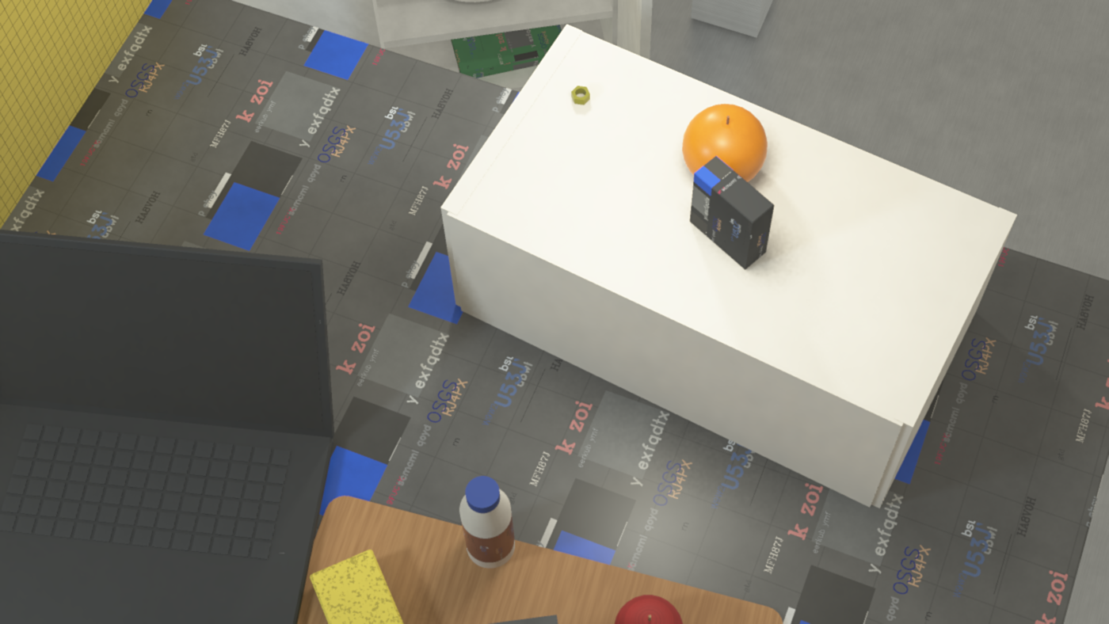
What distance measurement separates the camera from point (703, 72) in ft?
9.404

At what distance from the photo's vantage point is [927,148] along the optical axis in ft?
9.116

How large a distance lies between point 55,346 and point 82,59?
0.376 m

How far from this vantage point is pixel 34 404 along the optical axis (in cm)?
159.8

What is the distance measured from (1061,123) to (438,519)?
1.670m

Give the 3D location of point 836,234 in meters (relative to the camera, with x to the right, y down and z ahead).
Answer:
(0.256, -0.071, 1.479)

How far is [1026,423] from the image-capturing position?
5.203ft

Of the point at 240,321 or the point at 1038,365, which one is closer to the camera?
the point at 240,321

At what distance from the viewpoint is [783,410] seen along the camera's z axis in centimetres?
147.4

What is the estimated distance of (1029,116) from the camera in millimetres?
2806

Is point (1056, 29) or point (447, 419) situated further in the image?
point (1056, 29)

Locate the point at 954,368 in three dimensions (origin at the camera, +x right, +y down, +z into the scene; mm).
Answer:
(398, 56, 1616)

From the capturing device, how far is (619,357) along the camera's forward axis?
5.116ft

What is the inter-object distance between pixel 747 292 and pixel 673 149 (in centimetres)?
16.7

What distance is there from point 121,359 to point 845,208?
2.284 feet

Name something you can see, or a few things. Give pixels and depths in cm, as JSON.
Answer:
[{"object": "bottle", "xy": [487, 523], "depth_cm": 143.5}, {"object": "box", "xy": [730, 212], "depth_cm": 141.2}]

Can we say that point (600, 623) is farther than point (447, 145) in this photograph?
No

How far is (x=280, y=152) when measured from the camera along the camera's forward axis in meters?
1.759
